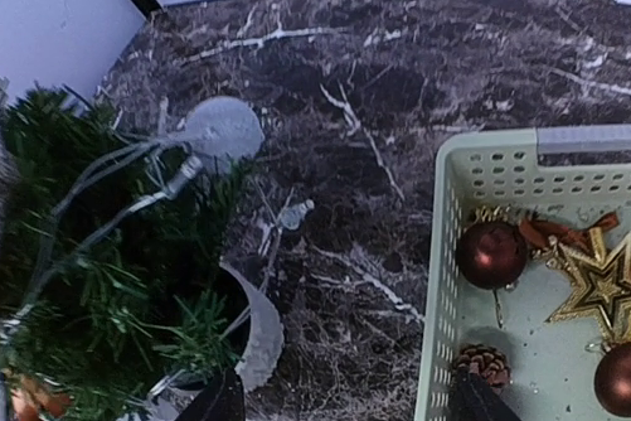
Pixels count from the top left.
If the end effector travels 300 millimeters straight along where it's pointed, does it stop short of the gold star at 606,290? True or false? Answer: false
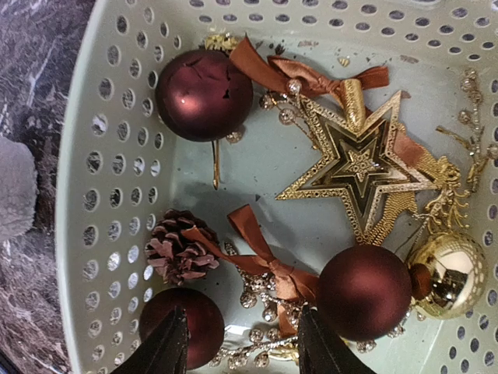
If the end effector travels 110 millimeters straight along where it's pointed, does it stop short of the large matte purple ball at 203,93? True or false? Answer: false
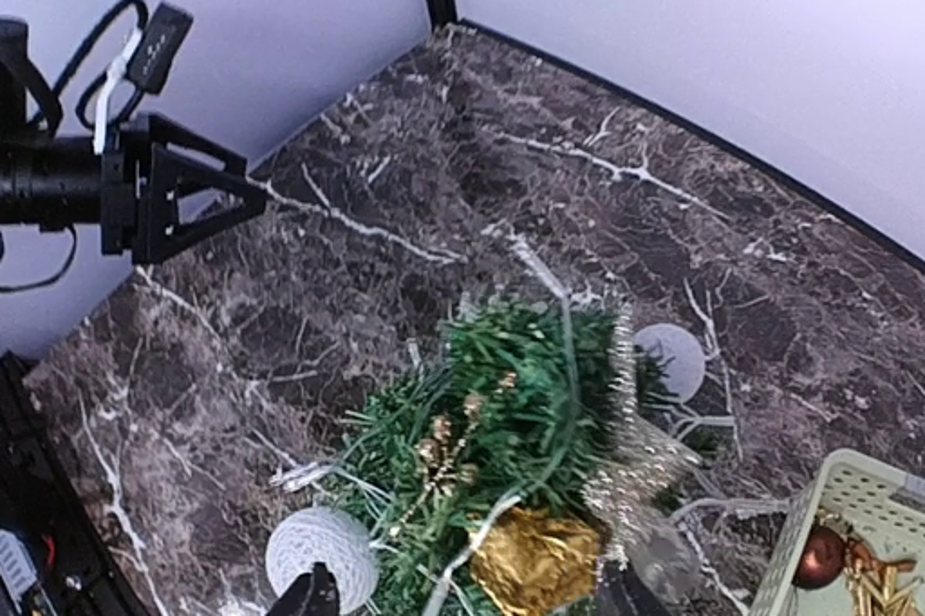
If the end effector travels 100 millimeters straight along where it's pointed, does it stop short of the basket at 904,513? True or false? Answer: true
